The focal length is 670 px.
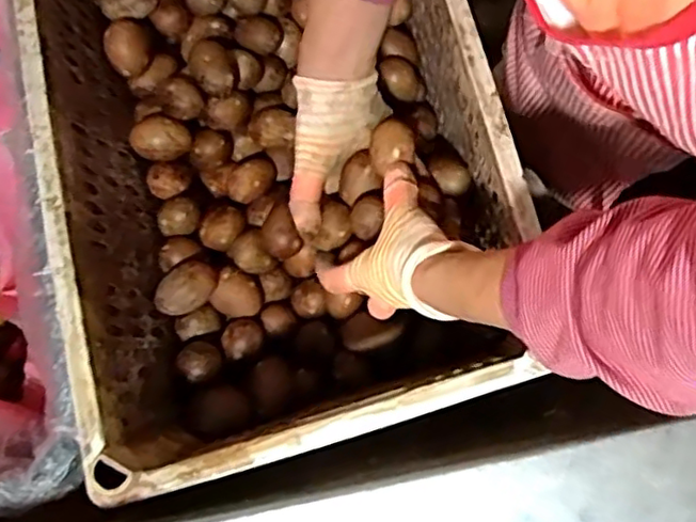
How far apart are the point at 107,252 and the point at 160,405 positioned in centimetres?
12.3

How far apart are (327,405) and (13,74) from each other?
1.116 ft

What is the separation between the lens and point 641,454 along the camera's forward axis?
37.8cm

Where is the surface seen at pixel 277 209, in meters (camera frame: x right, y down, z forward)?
(-0.058, -0.045, 0.572)

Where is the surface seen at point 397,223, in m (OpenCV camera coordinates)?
(0.035, -0.027, 0.464)

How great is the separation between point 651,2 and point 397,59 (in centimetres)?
39.0

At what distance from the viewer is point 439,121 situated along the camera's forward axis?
0.622m

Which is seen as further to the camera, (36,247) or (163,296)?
(163,296)

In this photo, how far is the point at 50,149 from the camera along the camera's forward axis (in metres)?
0.469

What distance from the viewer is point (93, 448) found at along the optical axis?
439 mm

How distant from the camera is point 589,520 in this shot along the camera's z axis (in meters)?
0.378

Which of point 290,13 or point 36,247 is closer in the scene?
point 36,247

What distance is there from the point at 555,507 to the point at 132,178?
41.5 cm

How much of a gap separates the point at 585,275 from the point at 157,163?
16.14 inches

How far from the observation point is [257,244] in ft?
1.884

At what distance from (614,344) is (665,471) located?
130 mm

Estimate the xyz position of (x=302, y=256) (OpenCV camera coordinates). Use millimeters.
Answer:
(-37, -6, 587)

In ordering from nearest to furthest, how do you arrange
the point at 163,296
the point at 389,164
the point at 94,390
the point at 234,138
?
the point at 94,390, the point at 389,164, the point at 163,296, the point at 234,138

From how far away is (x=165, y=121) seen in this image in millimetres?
573

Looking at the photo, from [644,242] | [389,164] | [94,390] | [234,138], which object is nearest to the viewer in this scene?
[644,242]

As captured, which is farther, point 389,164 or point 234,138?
point 234,138

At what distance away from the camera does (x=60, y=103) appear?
1.620ft

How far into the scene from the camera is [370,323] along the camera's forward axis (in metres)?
0.559
